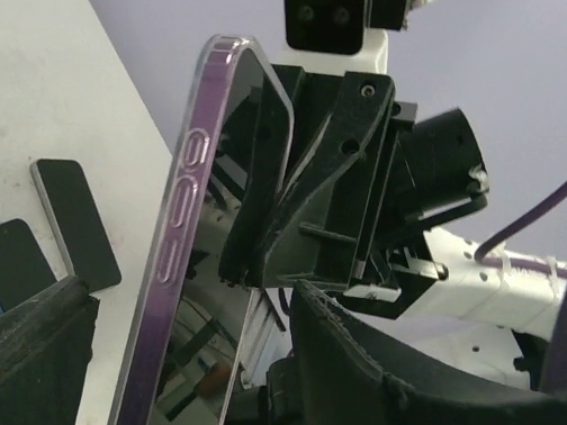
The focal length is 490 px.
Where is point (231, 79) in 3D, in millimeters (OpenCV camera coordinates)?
(-14, -34, 127)

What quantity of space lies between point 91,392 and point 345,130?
34.3 cm

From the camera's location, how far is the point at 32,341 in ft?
0.294

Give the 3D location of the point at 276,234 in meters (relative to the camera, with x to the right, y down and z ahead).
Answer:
(-0.003, 0.008, 0.177)

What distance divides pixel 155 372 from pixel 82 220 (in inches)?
16.22

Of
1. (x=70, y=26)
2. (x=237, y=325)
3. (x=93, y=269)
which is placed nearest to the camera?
(x=237, y=325)

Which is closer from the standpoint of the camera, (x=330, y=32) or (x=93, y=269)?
(x=330, y=32)

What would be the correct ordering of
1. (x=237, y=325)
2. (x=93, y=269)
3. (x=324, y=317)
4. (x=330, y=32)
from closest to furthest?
(x=324, y=317), (x=237, y=325), (x=330, y=32), (x=93, y=269)

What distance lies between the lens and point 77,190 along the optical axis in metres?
0.495

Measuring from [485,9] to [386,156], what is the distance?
564 millimetres

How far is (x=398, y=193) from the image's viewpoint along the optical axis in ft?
1.018

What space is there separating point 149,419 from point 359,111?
0.160m

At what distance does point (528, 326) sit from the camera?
427 mm

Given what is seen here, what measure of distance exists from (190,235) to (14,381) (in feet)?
0.172

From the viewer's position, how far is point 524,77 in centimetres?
73.2

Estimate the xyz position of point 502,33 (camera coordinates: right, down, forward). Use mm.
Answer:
(290, -241, 717)

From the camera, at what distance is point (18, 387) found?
0.083 m

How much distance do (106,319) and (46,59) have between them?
324 mm

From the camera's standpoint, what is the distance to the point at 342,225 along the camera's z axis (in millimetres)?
233

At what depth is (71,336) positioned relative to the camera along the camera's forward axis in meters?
0.116

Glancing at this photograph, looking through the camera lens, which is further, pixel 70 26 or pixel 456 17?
pixel 456 17

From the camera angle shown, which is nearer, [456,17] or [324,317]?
[324,317]

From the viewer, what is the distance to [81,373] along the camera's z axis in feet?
0.409
